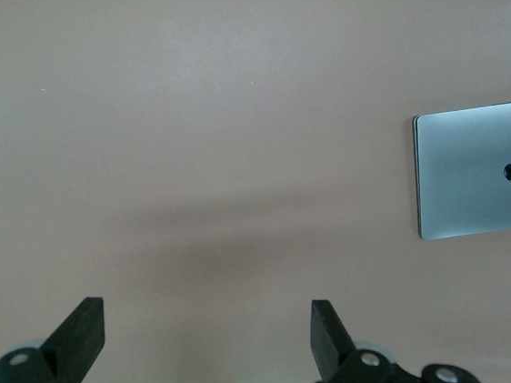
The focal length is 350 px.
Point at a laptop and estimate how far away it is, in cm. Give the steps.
Location: (467, 148)
Edge pixels: (465, 109), (472, 233)
Span in the image = sqrt((472 - 465)^2 + (233 - 109)^2) = 124 px
True span: about 20.7 cm
Distance from the camera = focal length * true span / span in the image = 350 * 20.7 / 124 = 58.4 cm
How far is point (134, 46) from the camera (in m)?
0.541
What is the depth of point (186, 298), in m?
0.607
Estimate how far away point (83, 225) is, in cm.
58.5
